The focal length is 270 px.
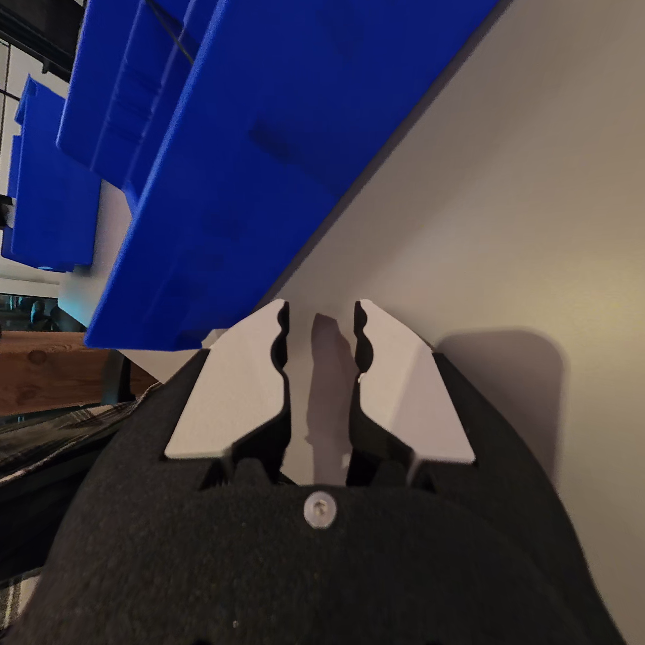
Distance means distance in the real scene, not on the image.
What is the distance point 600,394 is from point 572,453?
0.079ft

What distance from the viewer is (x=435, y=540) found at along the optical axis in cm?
4.6

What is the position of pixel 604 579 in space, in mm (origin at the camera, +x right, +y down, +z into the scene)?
(99, 90, 95)

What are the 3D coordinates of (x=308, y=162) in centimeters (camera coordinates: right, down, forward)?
(-0.7, -8.1, 13.6)

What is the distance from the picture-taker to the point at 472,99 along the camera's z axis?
5.14 inches

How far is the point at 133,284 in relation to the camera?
0.132m

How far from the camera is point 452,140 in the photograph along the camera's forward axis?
0.444 feet

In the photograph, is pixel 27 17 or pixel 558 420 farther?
pixel 27 17

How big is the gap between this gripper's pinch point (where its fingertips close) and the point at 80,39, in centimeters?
26.7

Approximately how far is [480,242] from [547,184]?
3.1 centimetres

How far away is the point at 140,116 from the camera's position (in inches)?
9.37

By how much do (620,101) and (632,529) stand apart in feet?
0.500

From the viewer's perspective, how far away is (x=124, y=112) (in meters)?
0.231

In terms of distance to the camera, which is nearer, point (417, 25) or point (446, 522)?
point (446, 522)

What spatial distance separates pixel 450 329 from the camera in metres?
0.131

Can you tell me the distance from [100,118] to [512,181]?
0.312 meters

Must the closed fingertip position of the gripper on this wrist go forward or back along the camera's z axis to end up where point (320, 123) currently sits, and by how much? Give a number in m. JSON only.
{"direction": "back", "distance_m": 0.021}

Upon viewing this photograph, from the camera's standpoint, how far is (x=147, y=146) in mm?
256

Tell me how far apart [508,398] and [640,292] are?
0.057m

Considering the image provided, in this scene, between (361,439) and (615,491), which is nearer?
(361,439)

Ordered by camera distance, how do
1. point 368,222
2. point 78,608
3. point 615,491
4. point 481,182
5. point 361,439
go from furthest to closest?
point 368,222, point 481,182, point 615,491, point 361,439, point 78,608

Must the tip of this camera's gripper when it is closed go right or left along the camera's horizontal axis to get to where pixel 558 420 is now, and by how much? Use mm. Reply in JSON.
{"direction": "right", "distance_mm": 92}

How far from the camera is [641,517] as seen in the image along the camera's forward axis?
0.298 feet

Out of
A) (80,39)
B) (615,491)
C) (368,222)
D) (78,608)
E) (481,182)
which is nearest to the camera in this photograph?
(78,608)

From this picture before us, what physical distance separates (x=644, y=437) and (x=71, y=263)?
707 millimetres

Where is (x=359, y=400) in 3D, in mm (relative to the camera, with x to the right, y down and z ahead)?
(10, 22, 75)

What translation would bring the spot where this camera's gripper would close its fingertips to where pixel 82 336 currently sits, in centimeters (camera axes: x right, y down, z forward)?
(-72.7, 5.3, 67.7)
